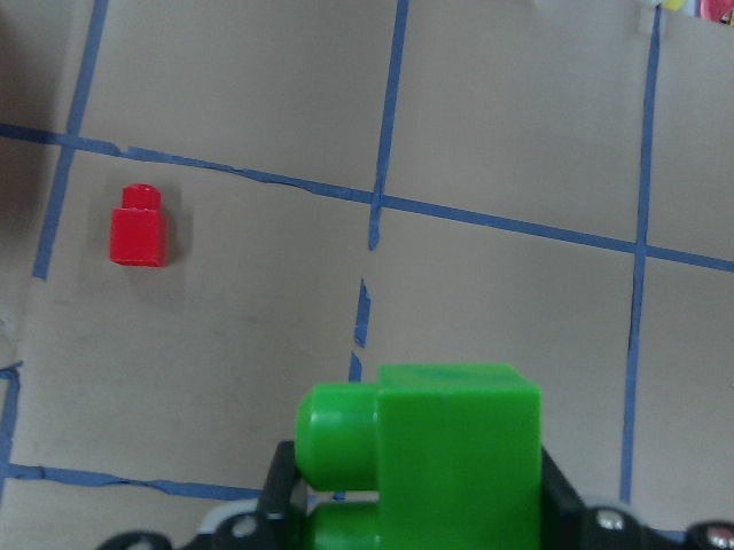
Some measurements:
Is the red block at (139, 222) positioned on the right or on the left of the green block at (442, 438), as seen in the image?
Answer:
Left.
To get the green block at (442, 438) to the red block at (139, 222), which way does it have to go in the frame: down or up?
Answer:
Up.
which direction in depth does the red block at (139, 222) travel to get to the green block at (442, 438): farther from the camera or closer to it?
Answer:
Closer.
